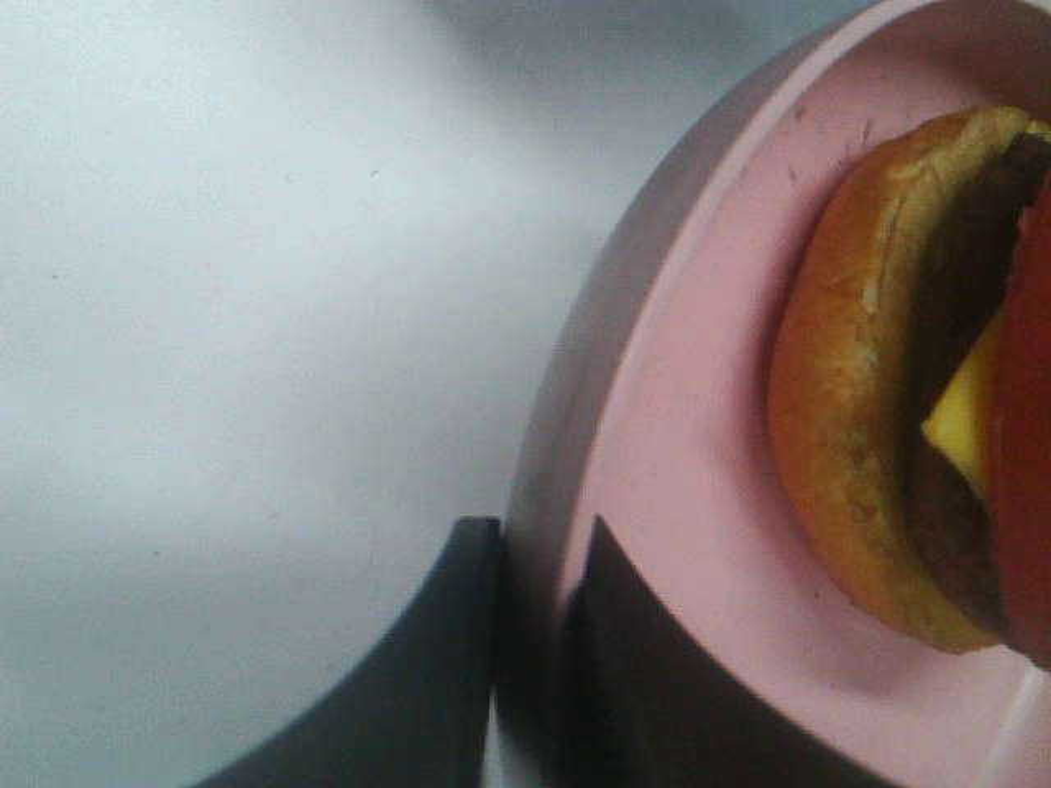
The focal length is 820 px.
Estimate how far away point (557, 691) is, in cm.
9.0
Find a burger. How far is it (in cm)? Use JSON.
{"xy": [910, 393], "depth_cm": 13.6}
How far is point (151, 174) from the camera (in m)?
0.203
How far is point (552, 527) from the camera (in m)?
0.096
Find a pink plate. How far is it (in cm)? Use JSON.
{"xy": [647, 435], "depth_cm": 13.5}
